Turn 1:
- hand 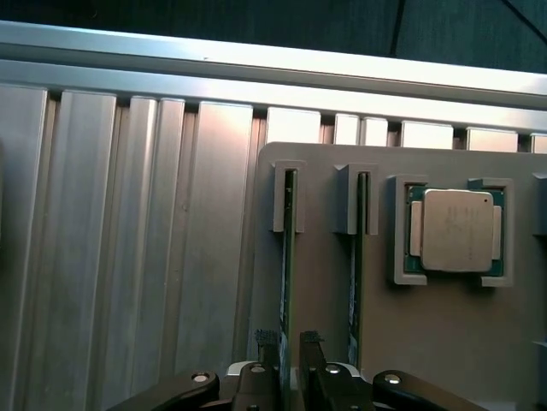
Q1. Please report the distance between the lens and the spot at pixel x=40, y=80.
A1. Approx. 195 mm.

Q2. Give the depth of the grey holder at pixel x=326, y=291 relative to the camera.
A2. Approx. 185 mm.

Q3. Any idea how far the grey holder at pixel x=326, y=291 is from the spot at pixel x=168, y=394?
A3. Approx. 114 mm.

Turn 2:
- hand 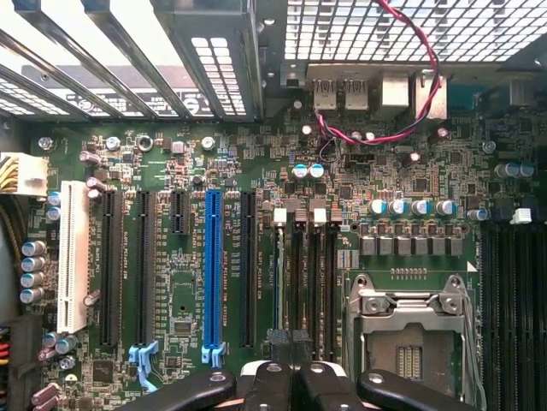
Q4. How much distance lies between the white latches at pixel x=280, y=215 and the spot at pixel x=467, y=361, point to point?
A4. Approx. 141 mm.

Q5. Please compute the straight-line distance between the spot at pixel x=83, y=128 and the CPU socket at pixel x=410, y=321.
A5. Approx. 227 mm.

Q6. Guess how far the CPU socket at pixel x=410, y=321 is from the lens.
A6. Approx. 193 mm.

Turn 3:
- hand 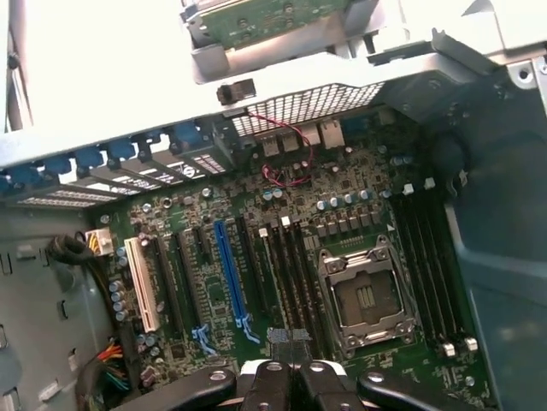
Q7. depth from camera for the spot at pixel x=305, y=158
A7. Approx. 318 mm.

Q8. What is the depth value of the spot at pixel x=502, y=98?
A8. Approx. 203 mm.

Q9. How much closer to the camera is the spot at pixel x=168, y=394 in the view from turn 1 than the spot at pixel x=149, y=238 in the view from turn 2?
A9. 114 mm.

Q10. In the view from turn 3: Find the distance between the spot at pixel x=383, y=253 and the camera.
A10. Approx. 309 mm.

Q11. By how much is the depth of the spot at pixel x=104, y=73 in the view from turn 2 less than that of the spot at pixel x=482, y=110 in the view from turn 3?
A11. 85 mm.

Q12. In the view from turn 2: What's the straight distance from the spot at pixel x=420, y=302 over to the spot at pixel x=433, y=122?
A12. Approx. 103 mm.

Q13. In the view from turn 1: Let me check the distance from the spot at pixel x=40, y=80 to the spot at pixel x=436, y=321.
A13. Approx. 266 mm.

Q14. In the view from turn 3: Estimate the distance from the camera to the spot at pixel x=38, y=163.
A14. Approx. 205 mm.

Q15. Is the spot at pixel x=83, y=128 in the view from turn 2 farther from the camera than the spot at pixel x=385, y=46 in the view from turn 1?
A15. No.

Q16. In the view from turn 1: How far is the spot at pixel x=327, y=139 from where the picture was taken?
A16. Approx. 202 mm.

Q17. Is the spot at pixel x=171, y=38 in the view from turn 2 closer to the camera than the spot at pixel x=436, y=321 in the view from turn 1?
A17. Yes.

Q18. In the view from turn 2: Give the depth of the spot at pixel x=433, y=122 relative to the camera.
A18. Approx. 183 mm.

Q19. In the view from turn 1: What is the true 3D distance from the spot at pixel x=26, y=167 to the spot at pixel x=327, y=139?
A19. Approx. 176 mm.

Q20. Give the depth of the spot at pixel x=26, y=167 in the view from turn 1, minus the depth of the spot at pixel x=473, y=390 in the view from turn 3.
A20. -117 mm.

